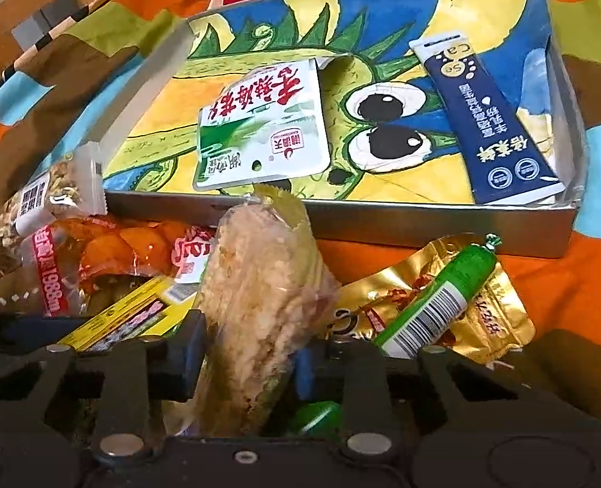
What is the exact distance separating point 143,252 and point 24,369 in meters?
0.147

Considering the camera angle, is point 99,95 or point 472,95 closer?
point 472,95

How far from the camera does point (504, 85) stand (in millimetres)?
226

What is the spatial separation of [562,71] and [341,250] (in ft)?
0.510

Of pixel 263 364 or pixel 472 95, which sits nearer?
pixel 263 364

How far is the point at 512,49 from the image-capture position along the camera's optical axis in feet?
0.785

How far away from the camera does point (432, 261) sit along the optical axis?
0.585 ft

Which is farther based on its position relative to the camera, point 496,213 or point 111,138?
point 111,138

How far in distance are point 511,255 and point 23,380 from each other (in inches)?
7.18

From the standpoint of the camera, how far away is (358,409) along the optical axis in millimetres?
69

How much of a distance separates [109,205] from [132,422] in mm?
222

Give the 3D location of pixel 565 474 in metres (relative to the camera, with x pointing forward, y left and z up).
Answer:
(0.046, -0.040, -0.034)

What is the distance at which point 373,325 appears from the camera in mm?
174

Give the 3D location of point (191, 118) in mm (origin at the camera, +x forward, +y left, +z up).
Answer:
(337, 91, 106)

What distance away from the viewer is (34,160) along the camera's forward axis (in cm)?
32.3

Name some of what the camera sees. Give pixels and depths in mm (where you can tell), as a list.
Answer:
- gold wrapper [496, 312]: 161 mm
- shallow metal tray [440, 222]: 170 mm
- clear-wrapped puffed rice bar [262, 318]
- green tube [445, 304]: 149 mm
- long navy stick pack [488, 120]: 208 mm

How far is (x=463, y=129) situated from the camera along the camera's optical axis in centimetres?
21.6

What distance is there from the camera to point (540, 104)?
0.657 ft
